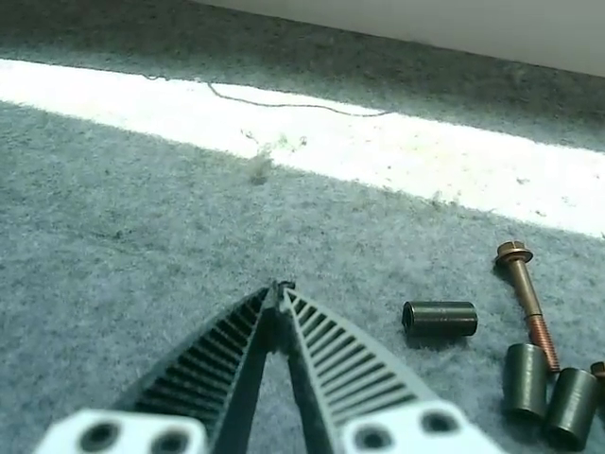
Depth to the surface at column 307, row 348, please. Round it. around 4 in
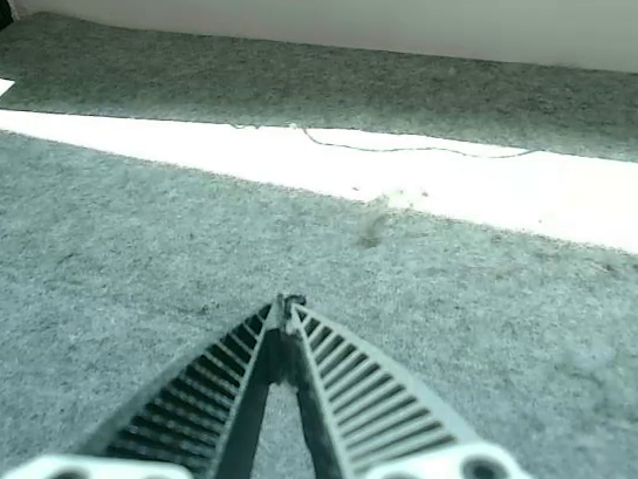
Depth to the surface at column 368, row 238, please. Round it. around 11 in
